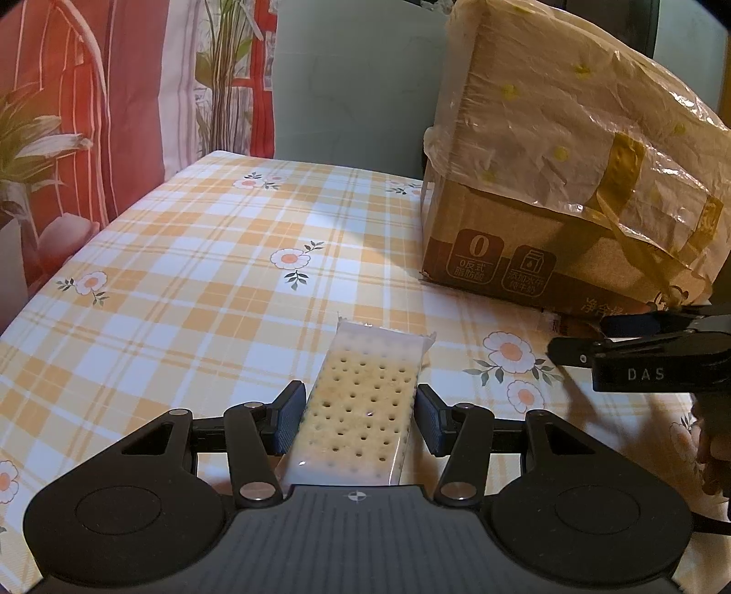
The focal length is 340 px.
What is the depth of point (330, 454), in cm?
12.2
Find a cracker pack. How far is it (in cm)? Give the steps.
Position in the image: (361, 420)
Opposite edges: (309, 397), (410, 422)
Apparent span = √((410 − 309)² + (422 − 397)²) = 104 px
Actual span ≈ 4.4 cm
Distance = focal length × actual span / apparent span = 340 × 4.4 / 104 = 14.4 cm
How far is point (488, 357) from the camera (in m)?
0.20
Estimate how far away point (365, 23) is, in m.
0.92
